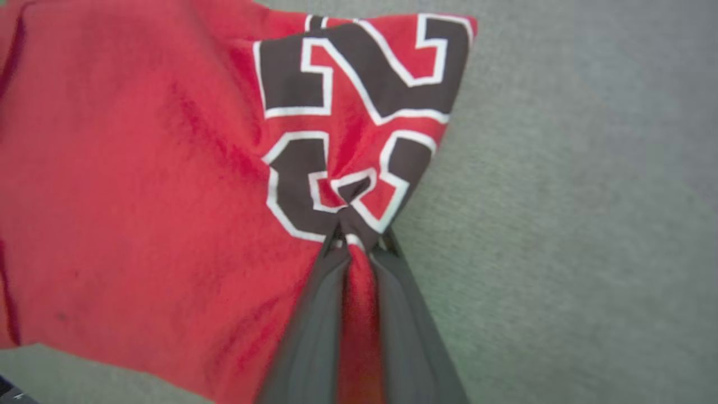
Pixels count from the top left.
Would the point at (x=445, y=278) be more than 3.5 inches from the camera in this shot? (Y/N)
Answer:
Y
Would the point at (x=509, y=351) be more than 2 inches from the camera in this shot? (Y/N)
Answer:
Y
Would the point at (x=547, y=323) be more than 9 inches from the camera in this shot? (Y/N)
Answer:
N
Would the point at (x=659, y=256) be more than 10 inches from the camera in this shot? (Y/N)
Answer:
N
Would the point at (x=655, y=285) be more than 7.1 inches from the camera in this shot? (Y/N)
Answer:
N
Would the point at (x=600, y=202) be more than 10 inches from the camera in this shot? (Y/N)
Answer:
N
What's the z-distance of the point at (x=515, y=63) from the camera?
Answer:
5.3 inches from the camera.
